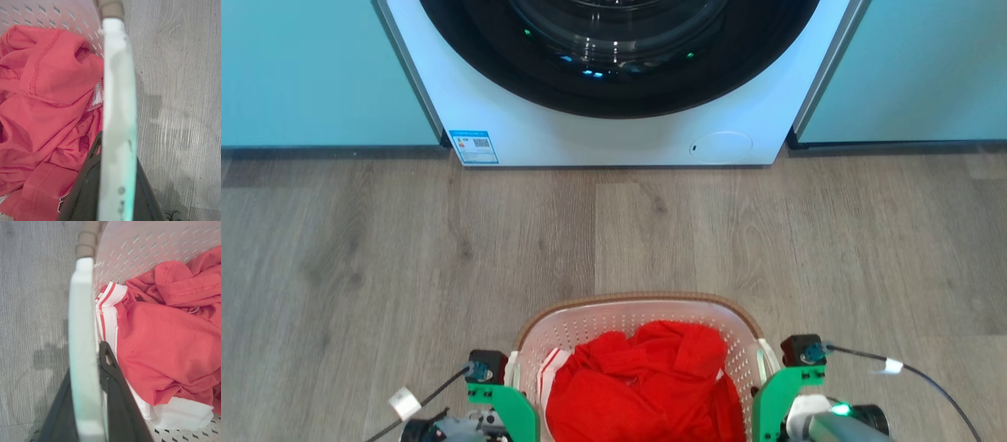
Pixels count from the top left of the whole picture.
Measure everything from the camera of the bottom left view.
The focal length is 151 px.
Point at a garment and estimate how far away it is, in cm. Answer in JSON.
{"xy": [179, 337], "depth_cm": 16.5}
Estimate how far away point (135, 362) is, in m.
0.163
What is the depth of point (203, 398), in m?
0.182
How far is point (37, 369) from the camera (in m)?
0.356
